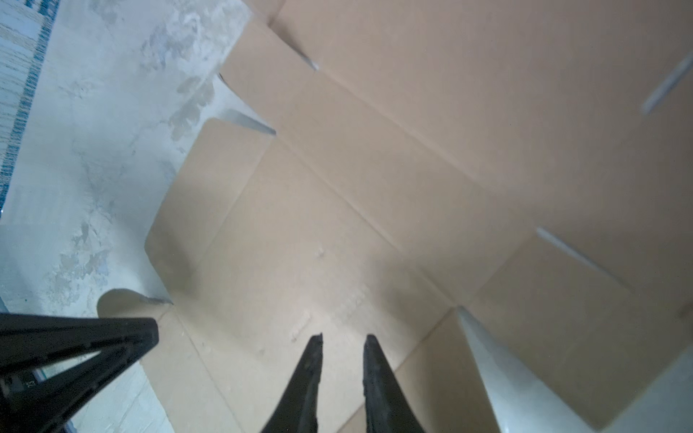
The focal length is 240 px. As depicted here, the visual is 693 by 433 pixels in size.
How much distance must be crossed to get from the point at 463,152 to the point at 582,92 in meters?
0.051

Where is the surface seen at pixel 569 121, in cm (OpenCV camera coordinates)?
(10.0, -3.8, 10.8)

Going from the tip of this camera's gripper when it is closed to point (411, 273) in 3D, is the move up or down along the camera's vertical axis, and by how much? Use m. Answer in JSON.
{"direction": "up", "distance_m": 0.021}

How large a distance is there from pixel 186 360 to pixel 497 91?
0.858 feet

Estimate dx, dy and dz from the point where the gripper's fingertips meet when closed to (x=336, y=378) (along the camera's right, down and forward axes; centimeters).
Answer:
(-0.3, 3.8, 4.6)

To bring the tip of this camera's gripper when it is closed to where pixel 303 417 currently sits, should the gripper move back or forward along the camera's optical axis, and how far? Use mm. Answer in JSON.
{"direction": "back", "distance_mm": 34}

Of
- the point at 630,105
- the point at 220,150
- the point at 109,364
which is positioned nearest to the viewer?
the point at 630,105

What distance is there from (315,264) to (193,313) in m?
0.113

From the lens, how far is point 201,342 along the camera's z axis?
181 millimetres

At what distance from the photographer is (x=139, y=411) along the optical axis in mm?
203

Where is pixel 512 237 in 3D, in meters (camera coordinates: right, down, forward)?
(0.078, 0.010, 0.113)

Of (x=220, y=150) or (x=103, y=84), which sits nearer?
(x=220, y=150)

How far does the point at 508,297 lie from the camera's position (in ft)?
0.367

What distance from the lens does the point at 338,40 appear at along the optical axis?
15.4 centimetres

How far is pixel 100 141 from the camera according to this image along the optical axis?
0.849ft

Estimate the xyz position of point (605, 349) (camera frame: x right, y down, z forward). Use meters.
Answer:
(0.106, 0.052, 0.099)

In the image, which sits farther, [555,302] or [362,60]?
[362,60]

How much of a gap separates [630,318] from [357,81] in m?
0.162

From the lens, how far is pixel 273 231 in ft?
0.531

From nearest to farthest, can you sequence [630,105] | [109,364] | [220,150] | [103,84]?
[630,105] → [109,364] → [220,150] → [103,84]

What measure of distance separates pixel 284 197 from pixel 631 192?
6.57 inches

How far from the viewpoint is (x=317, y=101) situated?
0.157 meters

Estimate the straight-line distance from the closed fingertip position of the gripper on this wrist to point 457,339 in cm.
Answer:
6.1

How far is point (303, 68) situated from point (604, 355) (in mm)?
207

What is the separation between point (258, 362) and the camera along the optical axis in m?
0.160

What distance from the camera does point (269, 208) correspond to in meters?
0.164
